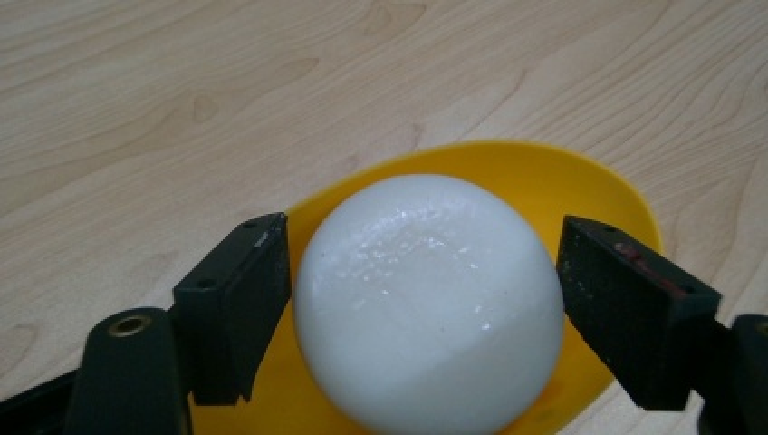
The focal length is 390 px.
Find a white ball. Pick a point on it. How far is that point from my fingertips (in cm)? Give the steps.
Where the fingertips would meet: at (417, 243), depth ≈ 11.4 cm
White ball: at (426, 303), depth ≈ 7.2 cm
Ahead = object depth − fingertip depth = 7.2 − 11.4 = -4.2 cm
Right of the fingertips ≈ -0.2 cm
Down from the fingertips ≈ 0.8 cm
Distance = √(ahead² + right² + down²) = √((-4.2)² + (-0.2)² + 0.8²) = 4.3 cm
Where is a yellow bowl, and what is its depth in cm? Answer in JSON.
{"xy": [598, 191], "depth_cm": 9.6}
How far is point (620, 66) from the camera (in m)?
0.201
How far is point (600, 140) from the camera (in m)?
0.183
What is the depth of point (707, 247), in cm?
16.5
